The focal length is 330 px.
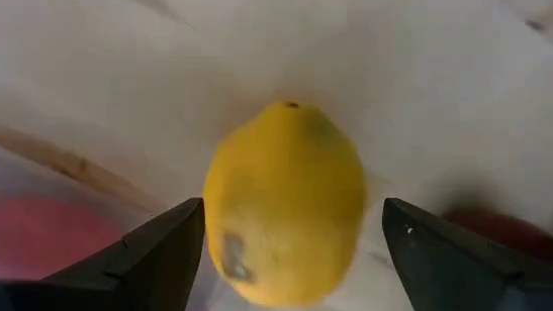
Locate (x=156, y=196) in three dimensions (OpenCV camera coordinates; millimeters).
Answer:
(-68, 23, 184)

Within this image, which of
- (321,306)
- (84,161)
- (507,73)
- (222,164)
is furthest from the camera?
(321,306)

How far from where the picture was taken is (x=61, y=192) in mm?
183

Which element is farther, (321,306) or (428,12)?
(321,306)

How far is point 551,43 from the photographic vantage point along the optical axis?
14.7 cm

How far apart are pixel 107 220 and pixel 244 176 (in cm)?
11.7

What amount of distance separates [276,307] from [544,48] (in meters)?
0.162

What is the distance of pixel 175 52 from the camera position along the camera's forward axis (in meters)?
0.147

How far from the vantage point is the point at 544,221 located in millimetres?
194

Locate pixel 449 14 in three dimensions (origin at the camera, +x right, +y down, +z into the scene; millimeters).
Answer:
(74, -60, 141)

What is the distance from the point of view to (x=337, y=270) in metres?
0.128

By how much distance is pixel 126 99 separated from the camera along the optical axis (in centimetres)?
15.7

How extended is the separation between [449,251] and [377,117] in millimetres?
97

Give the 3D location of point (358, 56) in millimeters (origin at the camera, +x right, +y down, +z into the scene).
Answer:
(37, -45, 148)

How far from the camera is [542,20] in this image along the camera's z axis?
0.467 feet

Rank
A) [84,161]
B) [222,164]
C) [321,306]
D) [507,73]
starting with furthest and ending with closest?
[321,306] > [84,161] > [507,73] > [222,164]

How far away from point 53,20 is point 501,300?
18.2cm

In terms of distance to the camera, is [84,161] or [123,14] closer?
[123,14]

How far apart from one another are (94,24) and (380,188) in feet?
0.532

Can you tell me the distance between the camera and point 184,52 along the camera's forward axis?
0.147 m

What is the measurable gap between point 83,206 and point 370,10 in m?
0.184

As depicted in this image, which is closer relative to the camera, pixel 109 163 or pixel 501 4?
pixel 501 4

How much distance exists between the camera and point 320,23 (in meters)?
0.142
